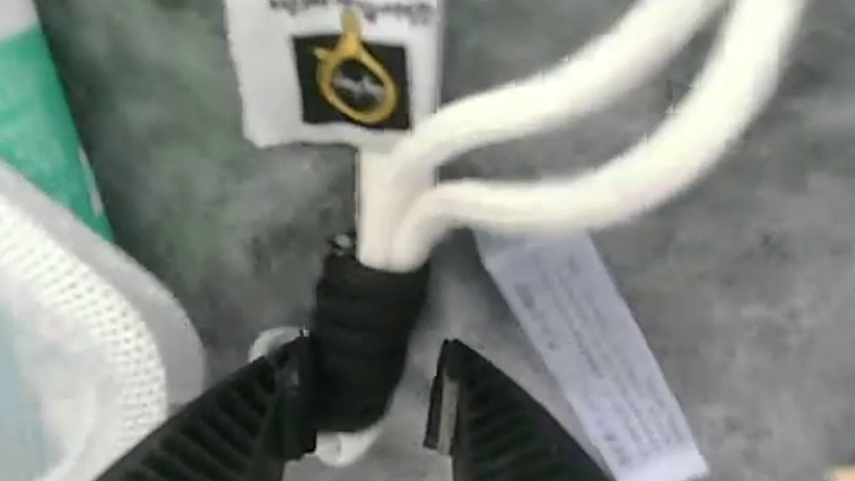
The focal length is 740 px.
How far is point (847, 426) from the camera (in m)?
0.148
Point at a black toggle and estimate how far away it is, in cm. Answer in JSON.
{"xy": [361, 302], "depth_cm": 11.6}
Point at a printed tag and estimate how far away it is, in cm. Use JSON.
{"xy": [333, 38], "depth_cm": 11.2}
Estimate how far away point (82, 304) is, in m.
0.101
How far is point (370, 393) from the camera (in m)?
0.124
